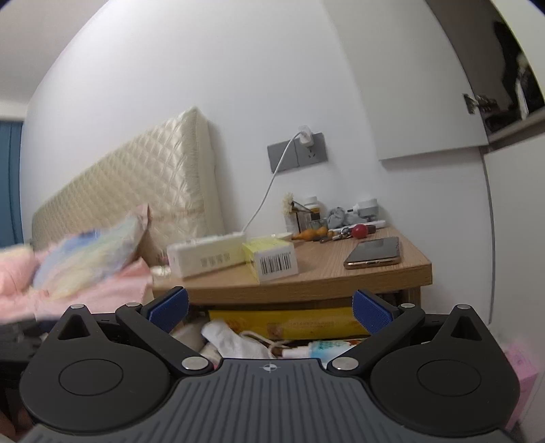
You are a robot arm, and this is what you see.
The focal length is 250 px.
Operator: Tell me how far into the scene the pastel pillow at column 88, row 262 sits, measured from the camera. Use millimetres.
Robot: Approximately 581 millimetres
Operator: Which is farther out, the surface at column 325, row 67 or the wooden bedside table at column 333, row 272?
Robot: The surface at column 325, row 67
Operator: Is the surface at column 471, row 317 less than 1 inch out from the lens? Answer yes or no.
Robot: No
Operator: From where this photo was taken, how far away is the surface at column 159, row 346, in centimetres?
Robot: Approximately 6.3 centimetres
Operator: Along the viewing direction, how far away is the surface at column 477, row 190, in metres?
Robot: Approximately 0.547 metres
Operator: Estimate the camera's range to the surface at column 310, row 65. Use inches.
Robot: Approximately 26.7 inches
